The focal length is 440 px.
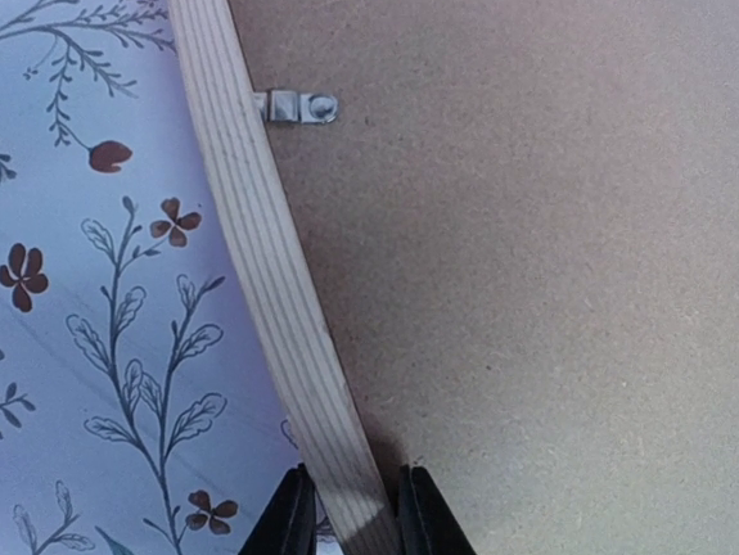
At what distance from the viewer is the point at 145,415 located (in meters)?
0.096

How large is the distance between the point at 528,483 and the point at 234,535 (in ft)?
0.268

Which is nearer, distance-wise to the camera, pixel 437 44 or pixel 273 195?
pixel 273 195

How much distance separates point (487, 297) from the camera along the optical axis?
10.8 cm

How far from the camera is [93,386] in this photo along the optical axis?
0.093 metres

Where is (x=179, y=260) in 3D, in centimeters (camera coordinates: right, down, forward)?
(-4.6, -0.4, 10.0)

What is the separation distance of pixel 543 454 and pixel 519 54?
115mm

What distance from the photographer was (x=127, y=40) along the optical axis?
0.097 metres

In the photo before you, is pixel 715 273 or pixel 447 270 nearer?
pixel 447 270

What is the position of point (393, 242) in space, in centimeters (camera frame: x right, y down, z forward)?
(0.6, -0.8, 10.5)

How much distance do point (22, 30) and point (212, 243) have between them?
0.096 m

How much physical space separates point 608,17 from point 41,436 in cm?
22.3

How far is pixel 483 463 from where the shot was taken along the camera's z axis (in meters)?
0.107

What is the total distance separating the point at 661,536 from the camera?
0.118 m

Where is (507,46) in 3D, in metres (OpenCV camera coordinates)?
(0.041, -0.068, 0.113)

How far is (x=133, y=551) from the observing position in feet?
0.303

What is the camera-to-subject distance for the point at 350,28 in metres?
0.105

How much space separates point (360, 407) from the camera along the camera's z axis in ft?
0.336

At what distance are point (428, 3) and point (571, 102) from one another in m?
0.052

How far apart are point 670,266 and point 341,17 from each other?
0.416 feet

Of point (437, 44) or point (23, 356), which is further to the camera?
point (437, 44)
